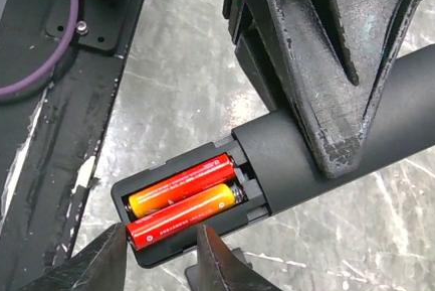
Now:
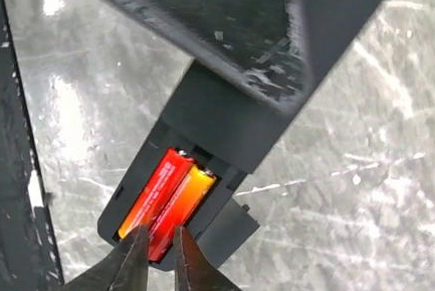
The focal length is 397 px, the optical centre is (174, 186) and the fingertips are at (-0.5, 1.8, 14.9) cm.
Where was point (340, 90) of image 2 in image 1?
[356, 208]
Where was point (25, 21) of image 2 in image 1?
[143, 48]
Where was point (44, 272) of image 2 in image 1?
[58, 242]
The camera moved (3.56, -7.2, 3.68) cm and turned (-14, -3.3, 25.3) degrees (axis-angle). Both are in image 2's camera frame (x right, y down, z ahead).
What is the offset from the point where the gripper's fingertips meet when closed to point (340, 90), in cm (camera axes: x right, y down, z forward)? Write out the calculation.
Match in image 1: (356, 208)
Lens distortion: small
Corrected for the turn = (356, 208) rotated by (14, 3.3, -25.3) degrees = (361, 20)
Disparity in y = 20 − 90 = -70 px
Pixels from centre = 20 − 186 = -166 px
Depth = (focal length × move down − pixels from centre × move ahead) ÷ disparity = (397 × (-7.2) − (-166) × 3.68) ÷ (-70) = (-2858.4 − (-610.88)) ÷ (-70) = -2247.52 ÷ (-70) = 32.1 cm
Right of the camera = (x − centre x) × depth ÷ focal length = (340 − 174) × 32.1 ÷ 397 = 13.4 cm
Down from the camera = (y − centre y) × depth ÷ focal length = (90 − 186) × 32.1 ÷ 397 = -7.8 cm
From the fingertips = (right, down, depth) − fingertips = (13.4, -7.8, 32.1) − (-0.5, 1.8, 14.9) = (13.9, -9.6, 17.2) cm
Between the fingers? no
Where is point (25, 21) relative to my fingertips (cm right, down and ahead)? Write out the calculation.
Match in image 1: (143, 48)
Lens distortion: small
Corrected for the turn = (143, 48) rotated by (14, 3.3, -25.3) degrees = (78, -42)
Disparity in y = -42 − 21 = -63 px
Pixels from centre = -42 − 186 = -228 px
Depth = (focal length × move down − pixels from centre × move ahead) ÷ disparity = (397 × (-7.2) − (-228) × 3.68) ÷ (-63) = (-2858.4 − (-839.04)) ÷ (-63) = -2019.36 ÷ (-63) = 32.1 cm
Right of the camera = (x − centre x) × depth ÷ focal length = (25 − 174) × 32.1 ÷ 397 = -12.0 cm
Down from the camera = (y − centre y) × depth ÷ focal length = (21 − 186) × 32.1 ÷ 397 = -13.3 cm
From the fingertips = (right, down, depth) − fingertips = (-12.0, -13.3, 32.1) − (-0.5, 1.8, 14.9) = (-11.5, -15.1, 17.2) cm
Between the fingers? no
